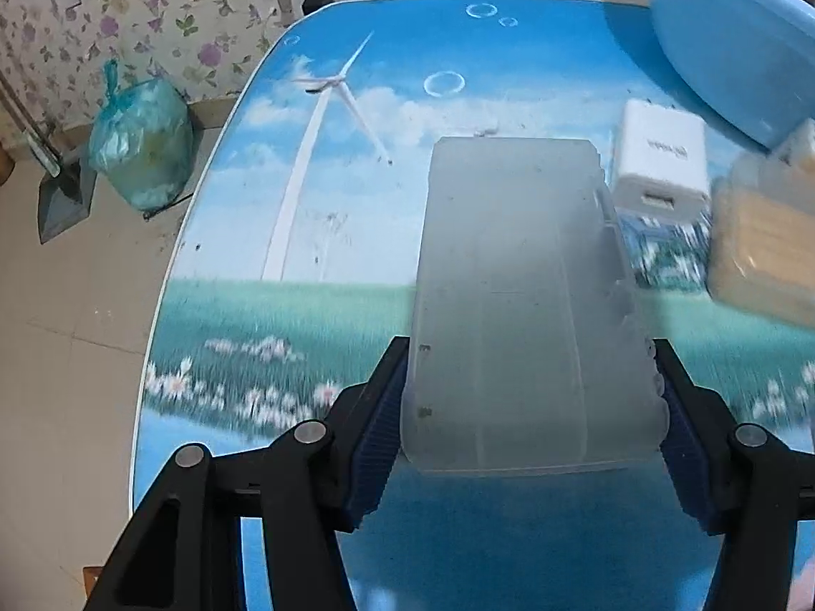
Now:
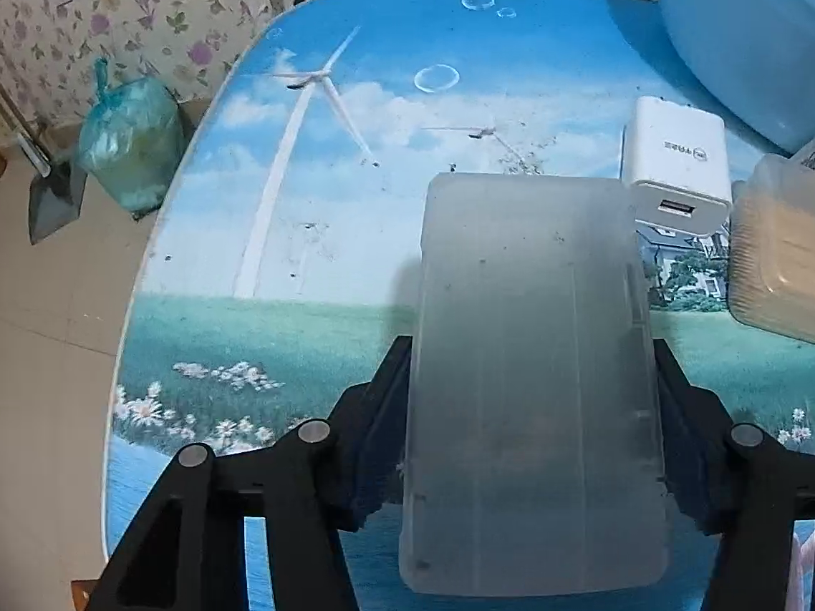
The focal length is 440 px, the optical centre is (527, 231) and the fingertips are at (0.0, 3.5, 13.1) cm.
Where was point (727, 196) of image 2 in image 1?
[706, 190]
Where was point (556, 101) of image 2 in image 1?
[552, 104]
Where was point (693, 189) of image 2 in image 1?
[674, 184]
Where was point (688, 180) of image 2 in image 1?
[669, 175]
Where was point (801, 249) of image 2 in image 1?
[776, 238]
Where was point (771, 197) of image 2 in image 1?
[748, 191]
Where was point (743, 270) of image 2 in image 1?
[721, 257]
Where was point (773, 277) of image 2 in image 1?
[750, 264]
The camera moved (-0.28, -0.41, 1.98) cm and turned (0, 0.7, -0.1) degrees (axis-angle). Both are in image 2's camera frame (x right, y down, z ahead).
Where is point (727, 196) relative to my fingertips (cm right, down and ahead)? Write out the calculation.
In image 1: (706, 190)
Lens distortion: too large to triangulate
Depth by eye: about 13.9 cm
Right of the camera: about 6.8 cm
Down from the camera: about -1.2 cm
From the fingertips = (right, down, depth) - fingertips = (6.8, -1.2, 13.9) - (0.0, 3.5, 13.1) = (6.8, -4.7, 0.8) cm
Is that point where the fingertips would close? no
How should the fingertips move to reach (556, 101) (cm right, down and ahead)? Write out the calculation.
In image 1: (552, 104)
Lens distortion: small
Without the rotation = (552, 104) rotated by (0, -0.7, 0.1) degrees = (547, 104)
Disparity in x = 547 - 556 = -9 px, too small to triangulate
Depth by eye: about 19.5 cm
Right of the camera: about 1.3 cm
Down from the camera: about -6.0 cm
From the fingertips = (right, down, depth) - fingertips = (1.3, -6.0, 19.5) - (0.0, 3.5, 13.1) = (1.3, -9.5, 6.4) cm
Is that point where the fingertips would close? no
